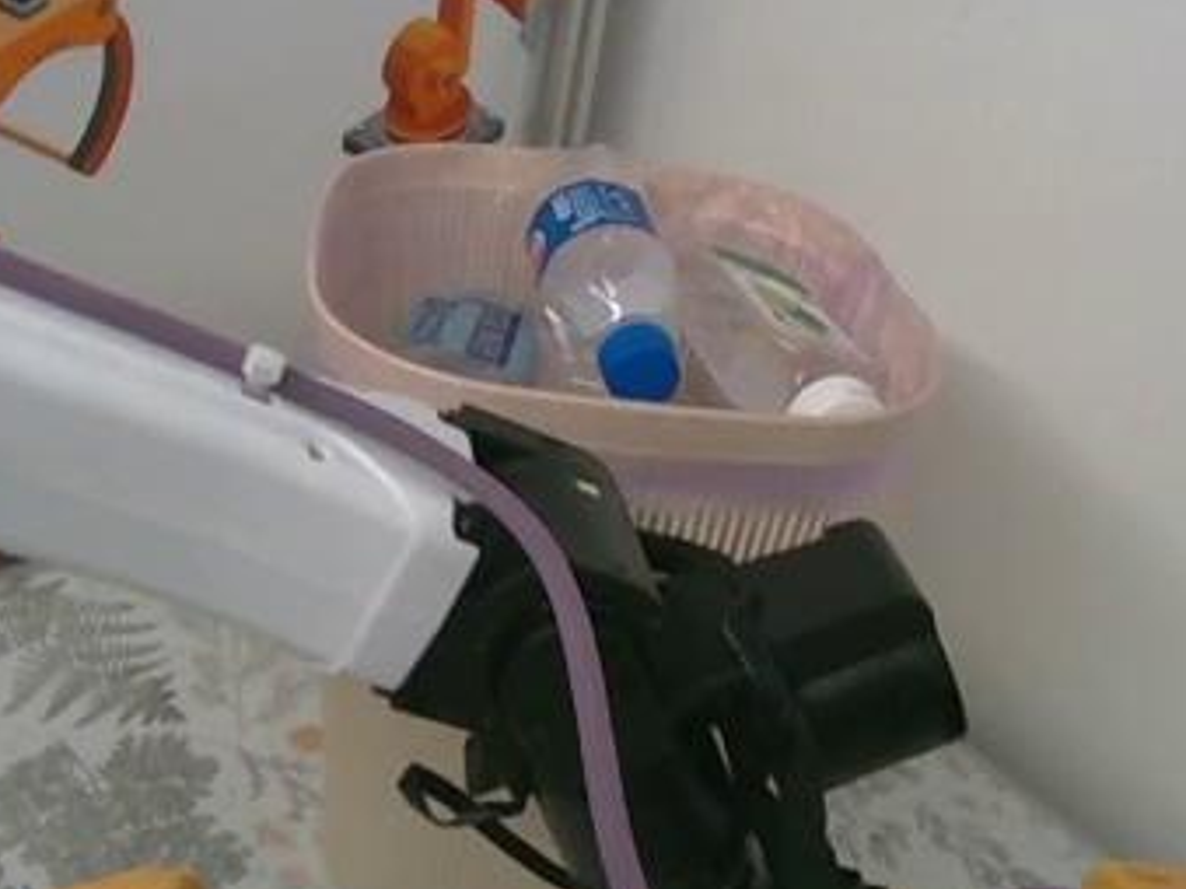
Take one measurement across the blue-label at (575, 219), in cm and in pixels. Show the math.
Real size ≈ 5.1 cm
Endpoints: (529, 234), (643, 198)
Apparent size = √((643 − 529)² + (234 − 198)²) = 120 px
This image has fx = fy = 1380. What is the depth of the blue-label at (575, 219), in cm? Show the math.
Distance from the camera = focal length × real size / apparent size = 1380 × 5.1 / 120 = 58.6 cm
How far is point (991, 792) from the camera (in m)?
0.78
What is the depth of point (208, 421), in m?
0.30
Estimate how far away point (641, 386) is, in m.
0.54
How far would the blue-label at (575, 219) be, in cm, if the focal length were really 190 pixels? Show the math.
Distance from the camera = focal length × real size / apparent size = 190 × 5.1 / 120 = 8.1 cm
